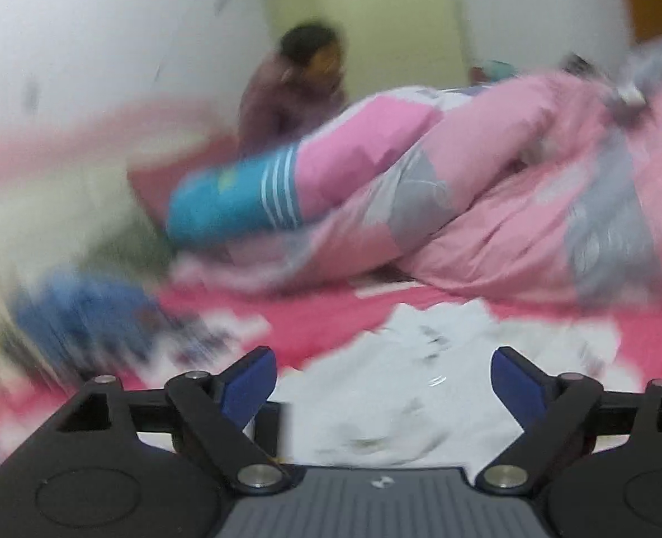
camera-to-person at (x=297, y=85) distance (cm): 118.3
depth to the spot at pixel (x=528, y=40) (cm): 195.6
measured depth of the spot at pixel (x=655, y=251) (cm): 44.6
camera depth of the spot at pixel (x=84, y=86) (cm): 119.9
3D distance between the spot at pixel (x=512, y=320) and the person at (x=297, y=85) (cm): 96.9
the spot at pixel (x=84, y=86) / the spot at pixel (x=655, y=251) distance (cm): 165.7
